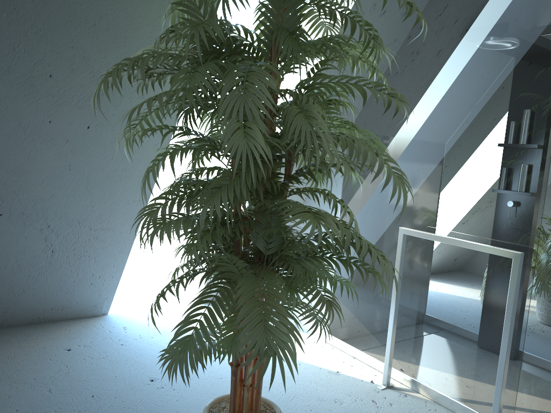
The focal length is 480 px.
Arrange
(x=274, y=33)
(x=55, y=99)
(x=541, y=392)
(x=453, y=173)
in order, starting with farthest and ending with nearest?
(x=541, y=392)
(x=453, y=173)
(x=55, y=99)
(x=274, y=33)

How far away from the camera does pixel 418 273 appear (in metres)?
2.51

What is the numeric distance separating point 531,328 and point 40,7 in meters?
3.17

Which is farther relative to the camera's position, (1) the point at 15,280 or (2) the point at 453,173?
(1) the point at 15,280

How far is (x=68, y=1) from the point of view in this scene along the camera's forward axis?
1.76 meters

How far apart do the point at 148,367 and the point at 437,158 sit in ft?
6.11

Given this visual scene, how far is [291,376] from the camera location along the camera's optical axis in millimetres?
2572

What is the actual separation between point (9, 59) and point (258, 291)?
1.34 metres

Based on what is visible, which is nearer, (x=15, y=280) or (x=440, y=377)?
(x=440, y=377)

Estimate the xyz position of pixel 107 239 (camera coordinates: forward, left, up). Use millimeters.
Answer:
(2739, 965, -187)

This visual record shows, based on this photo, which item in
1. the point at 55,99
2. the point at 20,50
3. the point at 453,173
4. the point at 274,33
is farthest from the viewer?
the point at 453,173

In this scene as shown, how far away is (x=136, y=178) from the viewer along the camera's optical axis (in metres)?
2.51

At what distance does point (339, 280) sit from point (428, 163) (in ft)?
3.92

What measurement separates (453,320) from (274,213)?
128 cm

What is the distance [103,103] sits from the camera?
2112 mm

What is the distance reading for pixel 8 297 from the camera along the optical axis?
2.74 m

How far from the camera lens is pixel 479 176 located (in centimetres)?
224

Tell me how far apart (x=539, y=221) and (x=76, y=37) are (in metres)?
2.03

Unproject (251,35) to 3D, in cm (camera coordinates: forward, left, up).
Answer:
(163, 8, 58)

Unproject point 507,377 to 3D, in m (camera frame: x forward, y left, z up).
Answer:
(2.12, -1.03, -0.76)

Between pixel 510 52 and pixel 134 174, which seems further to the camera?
pixel 134 174

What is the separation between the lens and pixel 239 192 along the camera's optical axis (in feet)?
4.45

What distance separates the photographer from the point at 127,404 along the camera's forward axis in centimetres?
217
